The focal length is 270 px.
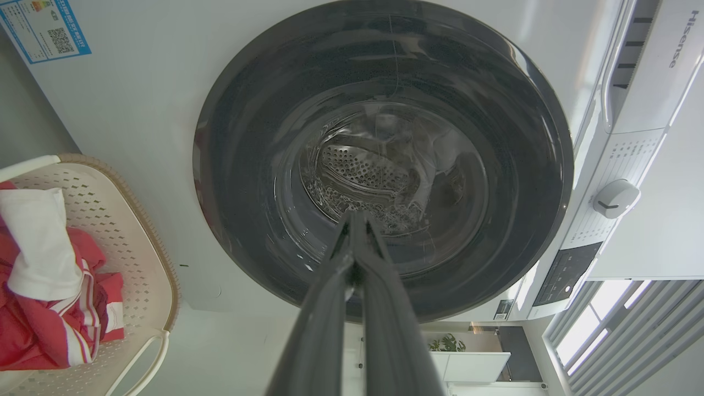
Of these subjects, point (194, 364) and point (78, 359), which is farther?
point (194, 364)

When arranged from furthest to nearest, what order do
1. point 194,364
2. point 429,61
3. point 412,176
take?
point 194,364
point 412,176
point 429,61

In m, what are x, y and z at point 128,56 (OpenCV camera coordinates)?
(-0.260, -0.177, 0.295)

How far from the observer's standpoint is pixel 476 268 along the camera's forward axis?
0.405 m

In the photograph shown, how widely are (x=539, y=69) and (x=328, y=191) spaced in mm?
296

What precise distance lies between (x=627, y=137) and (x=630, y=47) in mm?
116

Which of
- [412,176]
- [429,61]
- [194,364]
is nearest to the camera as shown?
[429,61]

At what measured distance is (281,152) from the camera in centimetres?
34.9

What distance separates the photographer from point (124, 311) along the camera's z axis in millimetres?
410

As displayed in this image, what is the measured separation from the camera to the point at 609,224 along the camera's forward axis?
1.351ft

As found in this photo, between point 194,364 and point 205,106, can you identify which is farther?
point 194,364

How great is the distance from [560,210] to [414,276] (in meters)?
0.234

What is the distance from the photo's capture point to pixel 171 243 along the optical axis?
18.27 inches

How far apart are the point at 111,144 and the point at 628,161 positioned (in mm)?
712

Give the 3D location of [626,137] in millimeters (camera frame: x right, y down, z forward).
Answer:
(350, -91, 325)

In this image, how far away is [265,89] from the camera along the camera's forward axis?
28.9 cm

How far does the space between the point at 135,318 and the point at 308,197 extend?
1.117ft

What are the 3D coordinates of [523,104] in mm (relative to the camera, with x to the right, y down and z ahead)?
(173, -106, 266)

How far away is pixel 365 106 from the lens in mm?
316

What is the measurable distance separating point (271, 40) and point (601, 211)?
48.9 cm

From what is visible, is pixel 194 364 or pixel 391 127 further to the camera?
pixel 194 364

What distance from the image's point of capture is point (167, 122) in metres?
0.336

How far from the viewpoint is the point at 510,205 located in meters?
0.335
